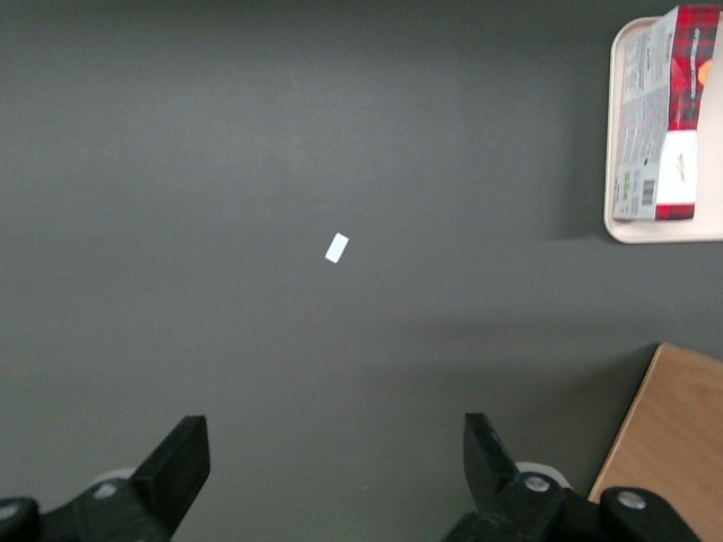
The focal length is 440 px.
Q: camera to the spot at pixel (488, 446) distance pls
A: 12.2 centimetres.
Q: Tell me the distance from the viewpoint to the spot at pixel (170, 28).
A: 54.9 centimetres.
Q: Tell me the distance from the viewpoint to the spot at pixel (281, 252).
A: 58.8 centimetres.
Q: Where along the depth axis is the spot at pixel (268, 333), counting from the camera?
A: 60.7 centimetres.
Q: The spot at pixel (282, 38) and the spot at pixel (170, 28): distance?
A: 14.5 centimetres.
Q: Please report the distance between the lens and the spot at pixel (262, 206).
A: 57.9 centimetres.
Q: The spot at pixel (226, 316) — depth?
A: 60.6 centimetres.
